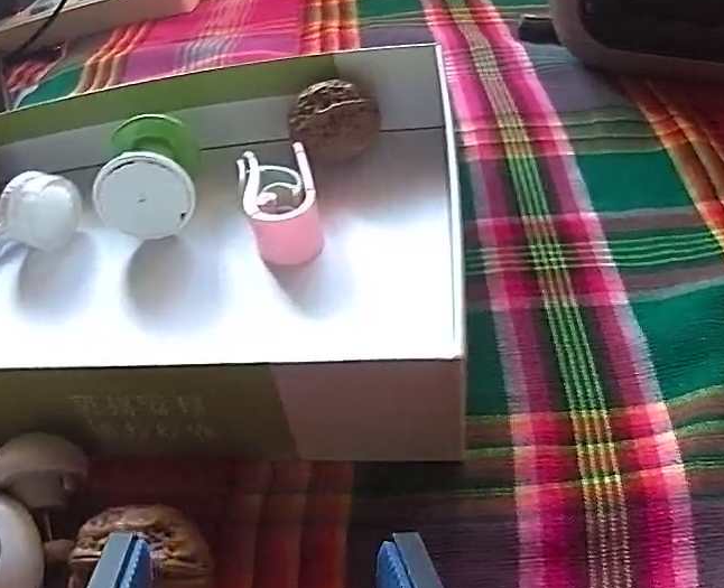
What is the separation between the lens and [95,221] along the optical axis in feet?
0.801

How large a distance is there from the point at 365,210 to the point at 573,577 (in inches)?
5.26

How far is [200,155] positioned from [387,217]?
0.295ft

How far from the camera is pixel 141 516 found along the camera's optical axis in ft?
0.423

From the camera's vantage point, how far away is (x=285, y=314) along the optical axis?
19.4cm

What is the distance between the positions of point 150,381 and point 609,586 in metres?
0.106

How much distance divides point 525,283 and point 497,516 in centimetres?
7.4

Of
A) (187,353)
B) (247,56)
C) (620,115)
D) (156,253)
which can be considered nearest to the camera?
(187,353)

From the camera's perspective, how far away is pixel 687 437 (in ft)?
0.487

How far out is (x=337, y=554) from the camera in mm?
139

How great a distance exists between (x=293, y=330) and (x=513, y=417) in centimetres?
6.6

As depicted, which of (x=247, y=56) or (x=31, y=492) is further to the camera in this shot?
(x=247, y=56)

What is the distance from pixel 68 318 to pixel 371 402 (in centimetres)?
11.8

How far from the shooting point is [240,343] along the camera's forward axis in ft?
0.617

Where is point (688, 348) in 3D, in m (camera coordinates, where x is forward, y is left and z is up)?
(0.167, -0.087, -0.012)

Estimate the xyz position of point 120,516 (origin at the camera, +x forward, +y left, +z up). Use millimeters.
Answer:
(130, 49, -46)

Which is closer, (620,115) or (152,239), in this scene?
(152,239)

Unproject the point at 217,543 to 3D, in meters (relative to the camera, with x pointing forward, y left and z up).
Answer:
(0.144, 0.032, -0.056)

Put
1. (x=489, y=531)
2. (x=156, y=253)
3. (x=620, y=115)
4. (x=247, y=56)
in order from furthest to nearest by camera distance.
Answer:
(x=247, y=56)
(x=620, y=115)
(x=156, y=253)
(x=489, y=531)

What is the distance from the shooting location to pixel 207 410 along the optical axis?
0.473 feet

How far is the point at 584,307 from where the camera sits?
184 mm

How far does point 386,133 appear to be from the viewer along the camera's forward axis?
0.838 feet

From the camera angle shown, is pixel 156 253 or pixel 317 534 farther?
pixel 156 253
